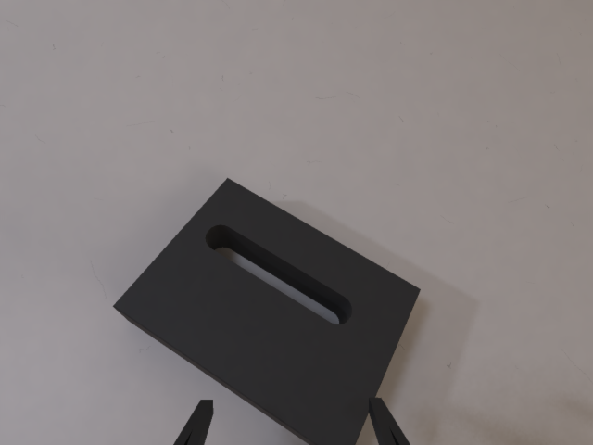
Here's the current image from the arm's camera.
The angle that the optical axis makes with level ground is 60 degrees.
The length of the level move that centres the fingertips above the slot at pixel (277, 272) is 5.4 cm.
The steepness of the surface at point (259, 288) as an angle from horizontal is 0 degrees.
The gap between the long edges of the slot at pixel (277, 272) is 1.3 cm.
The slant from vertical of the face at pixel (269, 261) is 0 degrees.
